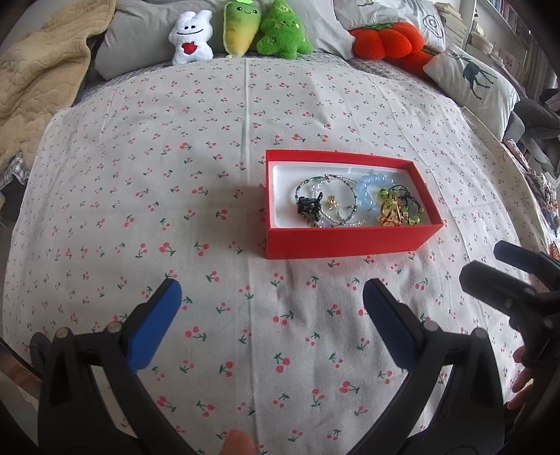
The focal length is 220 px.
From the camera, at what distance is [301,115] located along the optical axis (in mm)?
318

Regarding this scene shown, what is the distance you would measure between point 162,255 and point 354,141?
28.9 cm

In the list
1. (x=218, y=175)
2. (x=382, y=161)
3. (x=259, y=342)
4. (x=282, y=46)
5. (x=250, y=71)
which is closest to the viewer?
(x=259, y=342)

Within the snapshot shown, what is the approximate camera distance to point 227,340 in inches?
6.18

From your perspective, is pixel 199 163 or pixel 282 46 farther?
pixel 282 46

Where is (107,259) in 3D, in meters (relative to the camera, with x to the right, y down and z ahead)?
(-0.175, 0.041, 0.182)

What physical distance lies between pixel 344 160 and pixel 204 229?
16.2cm

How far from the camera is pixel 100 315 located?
0.151m

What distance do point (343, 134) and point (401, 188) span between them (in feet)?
0.451

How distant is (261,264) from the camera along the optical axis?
0.647 feet

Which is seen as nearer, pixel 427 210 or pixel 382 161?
pixel 427 210

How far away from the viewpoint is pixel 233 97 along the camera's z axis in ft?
1.075

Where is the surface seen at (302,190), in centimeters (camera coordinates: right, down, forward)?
(3.1, -2.9, 20.4)

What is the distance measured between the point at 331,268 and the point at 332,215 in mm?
51

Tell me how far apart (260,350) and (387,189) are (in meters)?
0.197

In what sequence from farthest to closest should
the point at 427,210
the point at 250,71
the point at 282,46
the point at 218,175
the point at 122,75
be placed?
1. the point at 122,75
2. the point at 282,46
3. the point at 250,71
4. the point at 218,175
5. the point at 427,210

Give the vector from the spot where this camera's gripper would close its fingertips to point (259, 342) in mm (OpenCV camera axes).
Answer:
(-9, 66, 27)

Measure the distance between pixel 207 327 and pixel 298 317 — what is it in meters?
0.079

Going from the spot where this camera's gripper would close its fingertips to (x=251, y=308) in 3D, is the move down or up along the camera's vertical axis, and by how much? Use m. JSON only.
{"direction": "down", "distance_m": 0.040}

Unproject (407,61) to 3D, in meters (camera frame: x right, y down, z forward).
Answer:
(0.524, -0.608, 0.522)

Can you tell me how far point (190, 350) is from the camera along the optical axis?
0.149m

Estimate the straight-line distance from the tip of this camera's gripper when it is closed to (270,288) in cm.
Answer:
6.1

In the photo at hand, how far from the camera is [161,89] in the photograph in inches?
12.60

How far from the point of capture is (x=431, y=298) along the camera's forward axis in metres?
0.176

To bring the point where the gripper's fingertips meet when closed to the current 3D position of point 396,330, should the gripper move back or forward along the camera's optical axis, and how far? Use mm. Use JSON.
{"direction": "back", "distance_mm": 61}

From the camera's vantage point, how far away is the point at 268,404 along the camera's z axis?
0.126m

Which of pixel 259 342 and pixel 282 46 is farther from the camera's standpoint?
pixel 282 46
